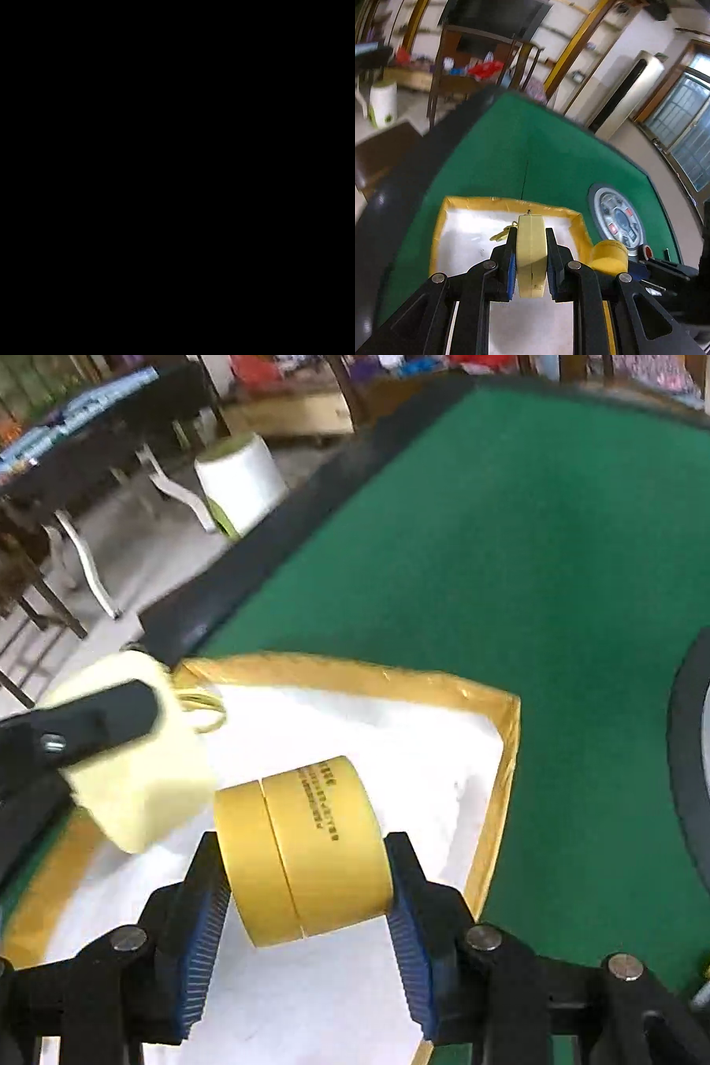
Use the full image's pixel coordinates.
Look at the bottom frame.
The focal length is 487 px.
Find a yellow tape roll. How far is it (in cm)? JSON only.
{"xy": [303, 847], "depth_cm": 10.3}
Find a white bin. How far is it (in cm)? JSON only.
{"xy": [241, 481], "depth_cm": 151.8}
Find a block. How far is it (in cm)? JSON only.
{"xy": [143, 769], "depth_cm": 14.9}
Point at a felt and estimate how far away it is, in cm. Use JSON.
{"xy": [583, 564], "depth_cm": 26.4}
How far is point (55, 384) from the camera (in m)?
2.131
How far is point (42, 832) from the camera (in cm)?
27.5
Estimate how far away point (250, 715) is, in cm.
26.9
